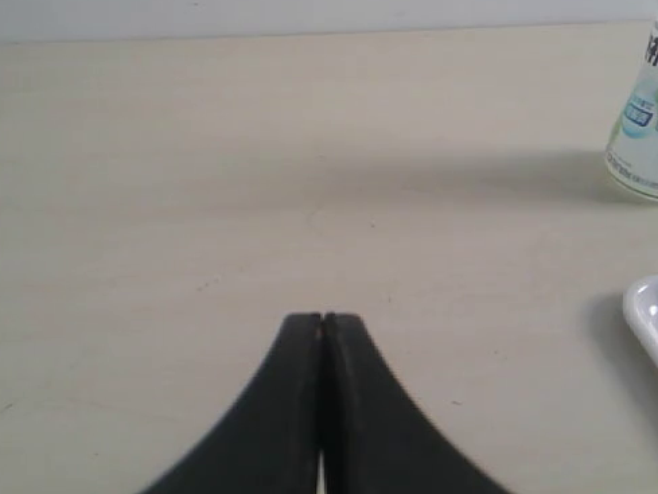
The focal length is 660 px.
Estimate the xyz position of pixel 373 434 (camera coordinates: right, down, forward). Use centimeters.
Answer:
(0.5, 2.2, 8.0)

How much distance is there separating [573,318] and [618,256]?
6.6 cm

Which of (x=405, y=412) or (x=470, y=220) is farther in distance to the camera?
(x=470, y=220)

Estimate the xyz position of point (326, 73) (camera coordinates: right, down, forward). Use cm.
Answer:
(-0.2, -15.7, 58.7)

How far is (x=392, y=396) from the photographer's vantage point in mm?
90

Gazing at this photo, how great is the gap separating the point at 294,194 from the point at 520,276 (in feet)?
0.511

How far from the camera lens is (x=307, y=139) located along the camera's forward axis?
19.79 inches

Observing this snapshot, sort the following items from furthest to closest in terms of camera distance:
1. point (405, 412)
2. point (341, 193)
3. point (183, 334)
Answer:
point (341, 193)
point (183, 334)
point (405, 412)

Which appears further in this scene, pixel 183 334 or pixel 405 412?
pixel 183 334

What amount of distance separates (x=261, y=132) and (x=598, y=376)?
11.53 inches

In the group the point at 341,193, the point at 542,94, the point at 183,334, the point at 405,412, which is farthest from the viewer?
the point at 542,94

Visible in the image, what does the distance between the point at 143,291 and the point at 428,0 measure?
434mm

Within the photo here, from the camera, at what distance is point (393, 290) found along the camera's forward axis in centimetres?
38.3

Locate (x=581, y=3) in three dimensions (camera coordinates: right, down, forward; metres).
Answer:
(0.261, -0.251, 0.672)

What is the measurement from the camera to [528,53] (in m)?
0.627

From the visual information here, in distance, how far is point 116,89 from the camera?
556mm

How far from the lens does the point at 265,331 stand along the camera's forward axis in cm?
35.8

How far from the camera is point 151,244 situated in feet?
1.340

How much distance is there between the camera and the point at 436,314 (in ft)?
1.211

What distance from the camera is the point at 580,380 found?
33.9cm

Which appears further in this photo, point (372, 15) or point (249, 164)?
point (372, 15)

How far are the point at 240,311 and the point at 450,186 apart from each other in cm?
17.9

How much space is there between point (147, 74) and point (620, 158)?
393 mm
